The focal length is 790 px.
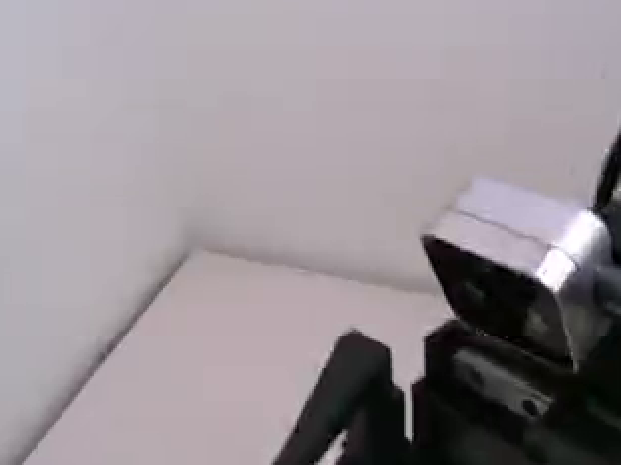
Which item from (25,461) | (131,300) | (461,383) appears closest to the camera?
(461,383)

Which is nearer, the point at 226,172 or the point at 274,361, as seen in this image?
the point at 274,361

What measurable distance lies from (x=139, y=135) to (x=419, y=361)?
394mm

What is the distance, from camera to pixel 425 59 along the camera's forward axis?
0.906 m

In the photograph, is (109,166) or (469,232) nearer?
(469,232)

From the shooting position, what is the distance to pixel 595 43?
854 mm

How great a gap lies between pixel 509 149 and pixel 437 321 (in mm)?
221

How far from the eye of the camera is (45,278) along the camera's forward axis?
707 millimetres

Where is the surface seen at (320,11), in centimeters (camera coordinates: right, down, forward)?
(1.2, -25.1, 91.3)

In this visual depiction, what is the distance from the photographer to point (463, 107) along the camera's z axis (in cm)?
91.7

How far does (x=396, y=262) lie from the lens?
1019 millimetres

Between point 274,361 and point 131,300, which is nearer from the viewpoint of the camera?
point 274,361

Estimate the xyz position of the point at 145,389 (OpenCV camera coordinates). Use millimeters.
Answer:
(-165, 158, 784)

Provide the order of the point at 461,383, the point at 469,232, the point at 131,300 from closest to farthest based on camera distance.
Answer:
1. the point at 469,232
2. the point at 461,383
3. the point at 131,300

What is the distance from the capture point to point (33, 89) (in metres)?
0.648

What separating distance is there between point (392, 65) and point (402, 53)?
0.018 metres

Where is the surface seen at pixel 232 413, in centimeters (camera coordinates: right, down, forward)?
(-7.6, 17.7, 76.2)

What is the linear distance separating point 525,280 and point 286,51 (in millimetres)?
795

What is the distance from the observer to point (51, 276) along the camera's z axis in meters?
0.719

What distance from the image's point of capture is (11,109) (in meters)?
0.623

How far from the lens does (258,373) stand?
2.704 ft

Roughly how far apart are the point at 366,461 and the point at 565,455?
0.226 ft

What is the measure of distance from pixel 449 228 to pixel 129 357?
688 mm
